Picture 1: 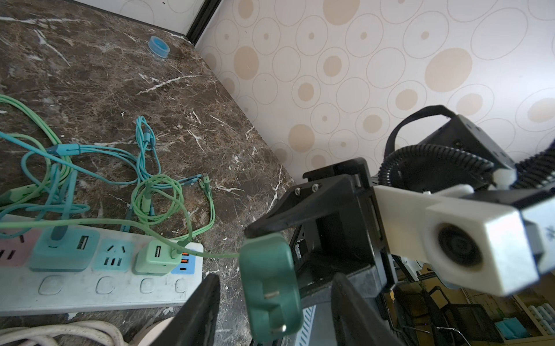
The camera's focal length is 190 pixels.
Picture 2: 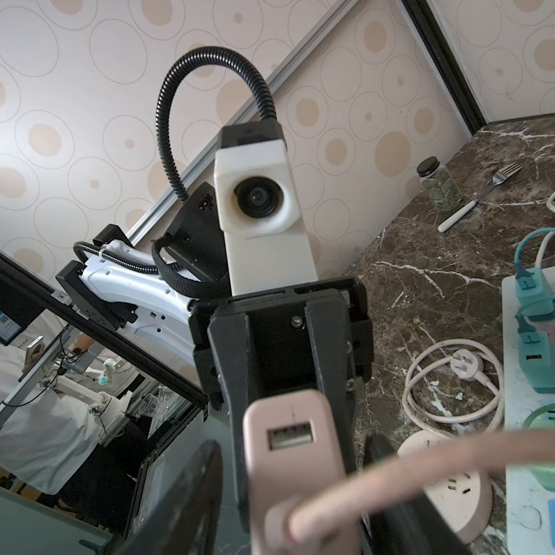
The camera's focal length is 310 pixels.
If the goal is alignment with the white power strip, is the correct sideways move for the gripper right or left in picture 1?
left
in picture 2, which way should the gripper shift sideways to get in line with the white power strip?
right
